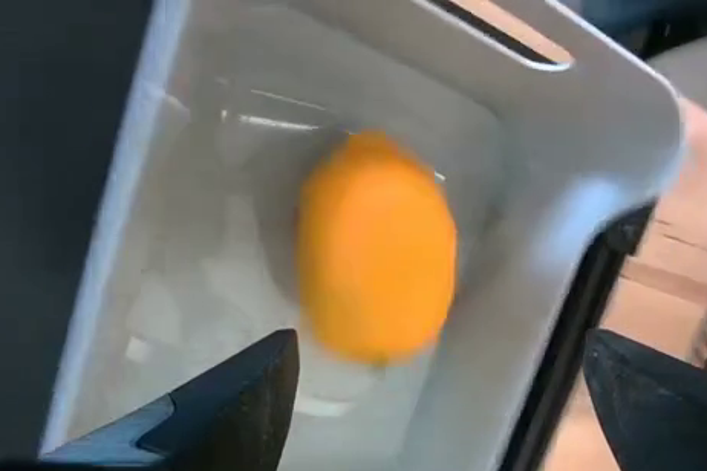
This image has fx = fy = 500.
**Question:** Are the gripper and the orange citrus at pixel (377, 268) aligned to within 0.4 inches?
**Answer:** No

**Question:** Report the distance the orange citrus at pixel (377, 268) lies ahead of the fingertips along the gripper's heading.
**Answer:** ~6.5 centimetres

